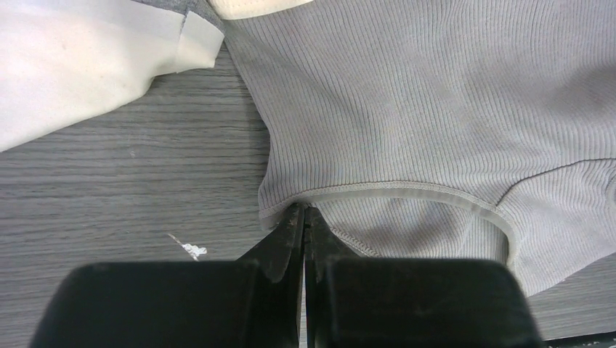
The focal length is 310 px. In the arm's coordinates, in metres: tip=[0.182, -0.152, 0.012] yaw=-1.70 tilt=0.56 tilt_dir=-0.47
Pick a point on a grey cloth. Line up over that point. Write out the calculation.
Grey cloth: pixel (435, 101)
Where the gripper would land: (301, 211)
Gap right in the picture: about 0.063 m
Gap up in the picture: about 0.052 m
Picture right, in the arm's axes = (cos(yaw), sin(yaw)) = (cos(-1.70), sin(-1.70)) = (-0.129, -0.992)
Picture up, in the arm's axes = (-sin(yaw), cos(yaw)) = (0.992, -0.129)
Move = gap right * picture right + gap up * picture up = 0.063 * (-0.129, -0.992) + 0.052 * (0.992, -0.129) = (0.043, -0.069) m
New position = tip + move = (0.182, -0.152) + (0.043, -0.069) = (0.225, -0.221) m
Length of the move = sqrt(0.043^2 + (-0.069)^2) = 0.081 m
Lined up to begin with (within 0.02 m)? 0.081 >= 0.02, so no
